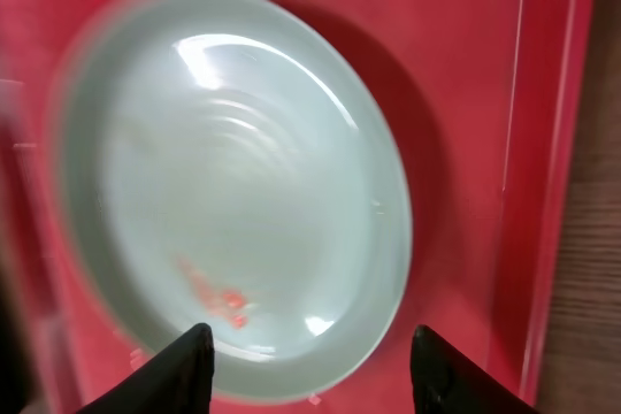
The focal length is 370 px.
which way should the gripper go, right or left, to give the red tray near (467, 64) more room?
left

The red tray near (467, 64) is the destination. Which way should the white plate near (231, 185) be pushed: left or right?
right

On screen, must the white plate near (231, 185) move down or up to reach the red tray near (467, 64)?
up

